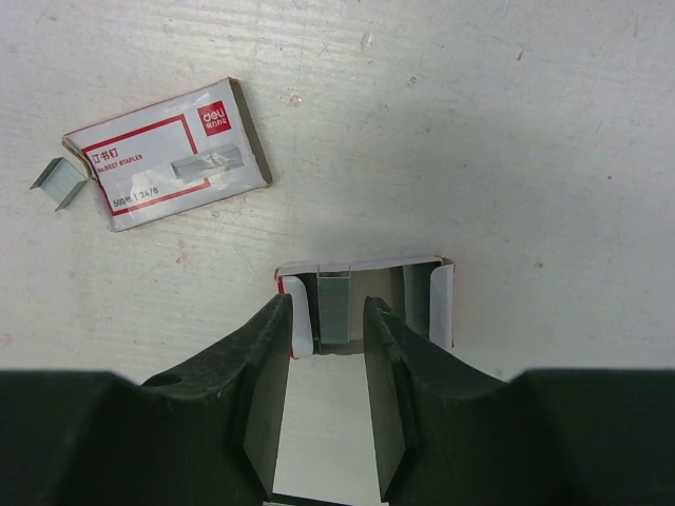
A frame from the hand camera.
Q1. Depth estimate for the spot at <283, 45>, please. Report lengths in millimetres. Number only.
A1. 147

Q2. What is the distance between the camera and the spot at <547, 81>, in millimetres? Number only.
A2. 146

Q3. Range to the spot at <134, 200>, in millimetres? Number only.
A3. 155

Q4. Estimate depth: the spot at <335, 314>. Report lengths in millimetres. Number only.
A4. 168

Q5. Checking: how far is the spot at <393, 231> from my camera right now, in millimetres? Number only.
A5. 167

